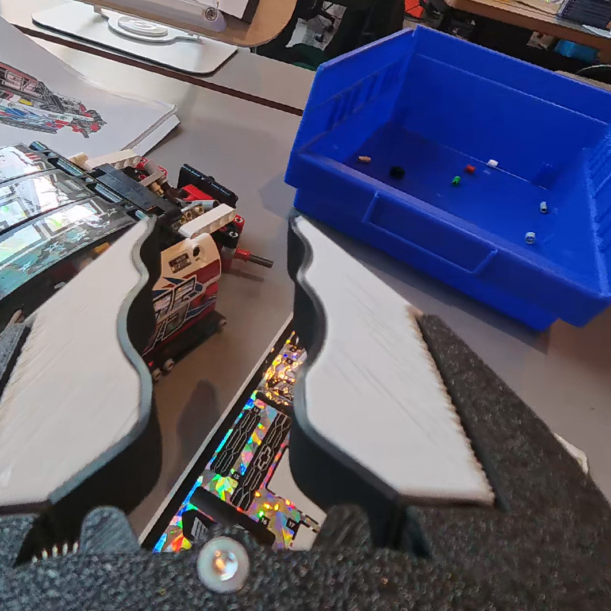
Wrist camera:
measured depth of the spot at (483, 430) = 79 mm.
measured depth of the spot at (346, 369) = 86 mm.
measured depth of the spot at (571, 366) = 321 mm.
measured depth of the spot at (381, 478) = 70 mm.
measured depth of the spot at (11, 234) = 146 mm.
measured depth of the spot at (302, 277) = 108 mm.
